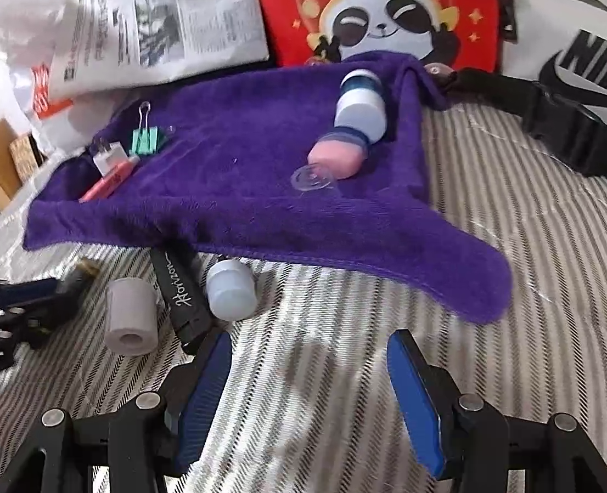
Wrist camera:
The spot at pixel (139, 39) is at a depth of 30.7 centimetres.
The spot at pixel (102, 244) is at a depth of 22.9 centimetres.
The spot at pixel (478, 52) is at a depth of 25.0 centimetres.
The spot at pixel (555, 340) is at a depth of 11.4 centimetres.
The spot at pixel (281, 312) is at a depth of 15.8 centimetres.
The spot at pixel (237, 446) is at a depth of 11.8 centimetres.
